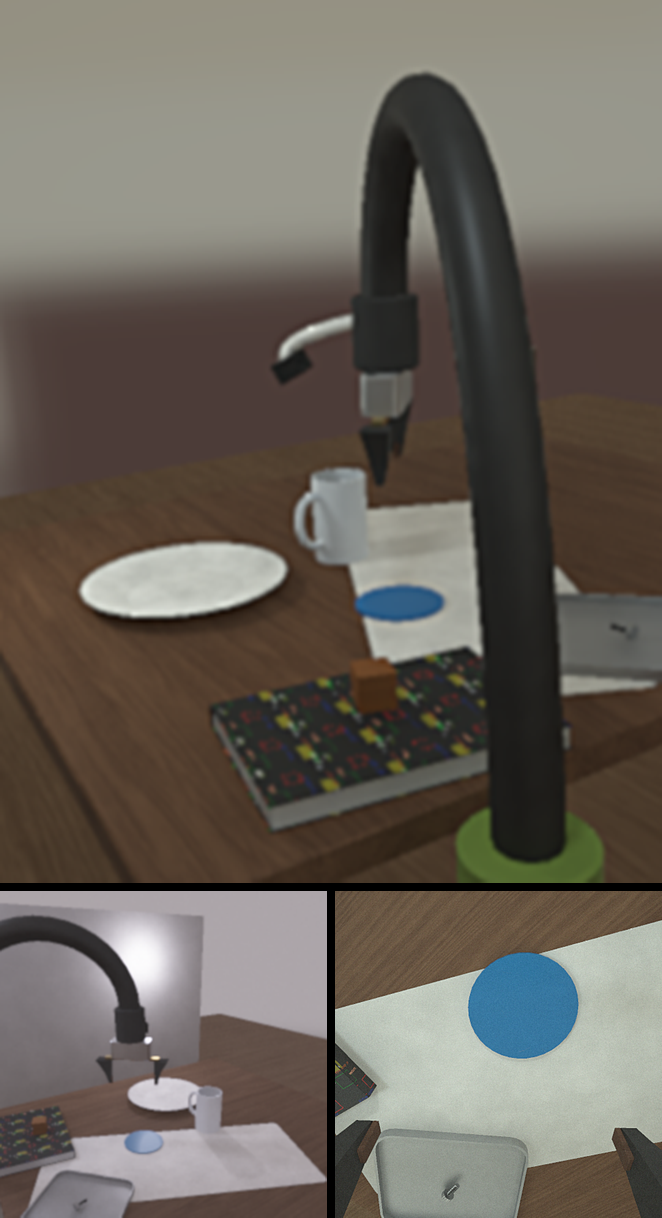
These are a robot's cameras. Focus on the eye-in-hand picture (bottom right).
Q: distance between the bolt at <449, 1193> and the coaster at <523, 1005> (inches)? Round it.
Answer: 10 inches
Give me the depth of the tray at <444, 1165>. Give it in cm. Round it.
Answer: 35 centimetres
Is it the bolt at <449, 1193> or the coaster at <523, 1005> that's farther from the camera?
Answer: the bolt
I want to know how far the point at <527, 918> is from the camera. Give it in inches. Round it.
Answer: 9 inches
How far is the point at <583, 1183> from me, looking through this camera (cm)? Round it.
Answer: 37 centimetres
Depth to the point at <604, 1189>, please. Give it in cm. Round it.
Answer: 38 centimetres
